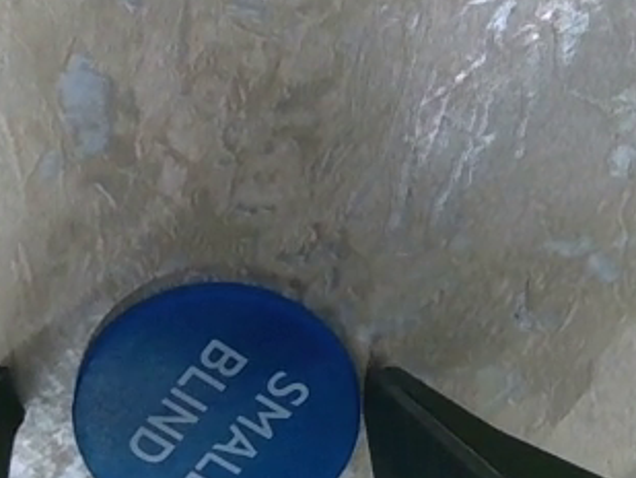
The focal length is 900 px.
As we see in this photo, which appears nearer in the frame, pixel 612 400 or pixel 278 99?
pixel 278 99

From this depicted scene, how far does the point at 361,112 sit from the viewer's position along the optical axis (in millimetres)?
138

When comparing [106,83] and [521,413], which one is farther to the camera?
[521,413]

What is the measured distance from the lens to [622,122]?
144mm

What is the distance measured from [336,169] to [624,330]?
0.058 meters

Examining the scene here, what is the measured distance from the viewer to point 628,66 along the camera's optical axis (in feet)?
0.460

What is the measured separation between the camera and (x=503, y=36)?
0.135m

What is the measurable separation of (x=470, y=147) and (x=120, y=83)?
55 millimetres

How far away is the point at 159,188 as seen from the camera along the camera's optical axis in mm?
139

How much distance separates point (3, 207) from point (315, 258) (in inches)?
2.00

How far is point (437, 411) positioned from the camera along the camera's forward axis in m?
0.122

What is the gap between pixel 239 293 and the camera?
14.4 cm

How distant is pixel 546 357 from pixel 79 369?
79mm

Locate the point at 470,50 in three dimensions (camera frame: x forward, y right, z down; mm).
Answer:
(136, 22, -28)

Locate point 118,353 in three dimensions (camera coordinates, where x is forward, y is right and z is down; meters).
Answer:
(0.143, -0.032, 0.018)

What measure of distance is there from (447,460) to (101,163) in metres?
0.068

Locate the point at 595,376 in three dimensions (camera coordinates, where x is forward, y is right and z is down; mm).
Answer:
(163, 47, 23)

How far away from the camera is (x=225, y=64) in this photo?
0.432 ft

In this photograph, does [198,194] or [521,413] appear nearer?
[198,194]

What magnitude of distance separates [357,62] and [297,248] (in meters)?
0.032

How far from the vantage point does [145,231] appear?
5.57 inches
